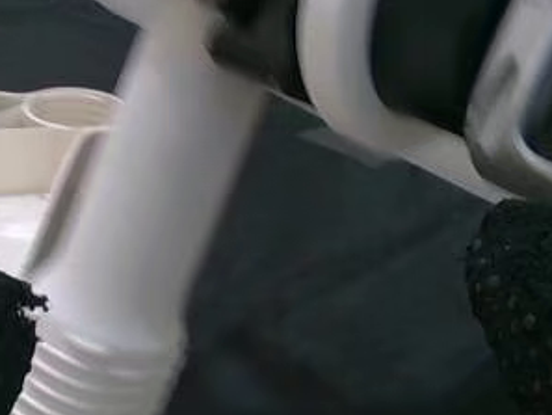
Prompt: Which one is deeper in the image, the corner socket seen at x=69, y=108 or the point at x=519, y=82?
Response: corner socket seen at x=69, y=108

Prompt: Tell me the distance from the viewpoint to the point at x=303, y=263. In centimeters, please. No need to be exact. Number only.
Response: 37

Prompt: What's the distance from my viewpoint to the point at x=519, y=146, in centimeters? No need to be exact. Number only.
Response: 11

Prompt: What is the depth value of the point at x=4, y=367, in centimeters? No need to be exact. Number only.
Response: 9

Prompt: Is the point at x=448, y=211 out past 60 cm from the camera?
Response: No.

